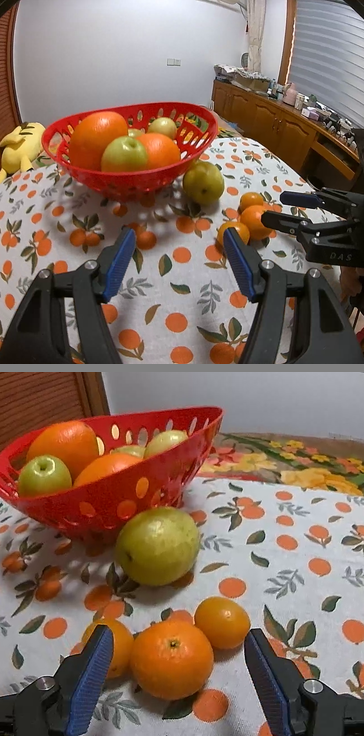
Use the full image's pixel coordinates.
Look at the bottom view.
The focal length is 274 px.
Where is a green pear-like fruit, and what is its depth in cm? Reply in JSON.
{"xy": [157, 545], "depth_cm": 18.4}
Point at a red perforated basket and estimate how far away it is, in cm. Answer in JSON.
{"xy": [96, 506], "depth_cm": 18.5}
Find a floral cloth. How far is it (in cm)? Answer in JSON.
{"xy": [318, 461], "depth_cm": 98.0}
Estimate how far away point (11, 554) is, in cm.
27.8
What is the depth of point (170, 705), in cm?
14.7
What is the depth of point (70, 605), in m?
0.213
